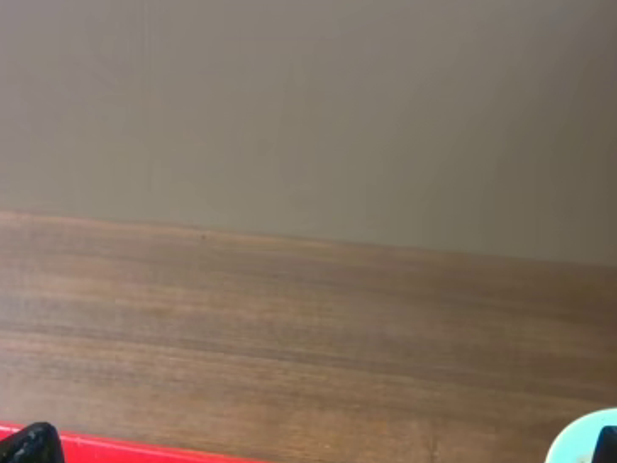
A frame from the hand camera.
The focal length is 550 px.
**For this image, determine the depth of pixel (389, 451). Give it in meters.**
~0.343 meters.

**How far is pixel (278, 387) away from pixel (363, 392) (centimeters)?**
~6.2 centimeters.

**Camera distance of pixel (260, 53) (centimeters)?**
~56.0 centimeters.

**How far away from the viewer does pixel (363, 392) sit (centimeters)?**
~39.5 centimeters.

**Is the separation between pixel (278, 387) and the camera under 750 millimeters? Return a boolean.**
True

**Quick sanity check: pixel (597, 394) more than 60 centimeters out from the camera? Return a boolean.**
False

